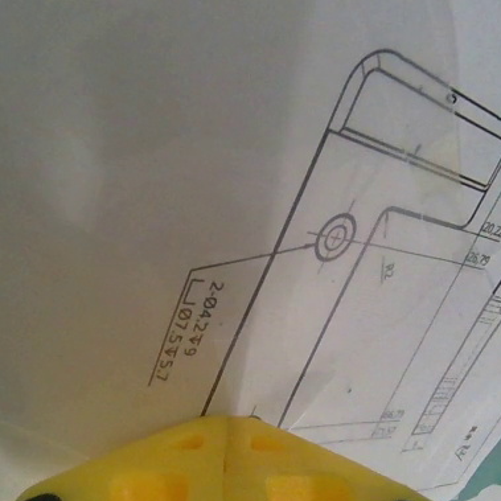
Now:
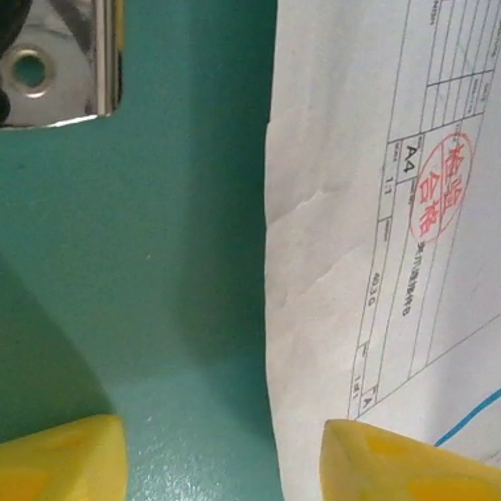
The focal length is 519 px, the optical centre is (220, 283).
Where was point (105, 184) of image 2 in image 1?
out of view
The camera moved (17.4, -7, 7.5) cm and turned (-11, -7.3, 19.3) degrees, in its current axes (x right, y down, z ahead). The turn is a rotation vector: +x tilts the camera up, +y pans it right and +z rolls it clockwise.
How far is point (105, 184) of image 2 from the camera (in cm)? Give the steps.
Same point in image 1: out of view, so can't triangulate
Estimated depth ≈ 7.3 cm
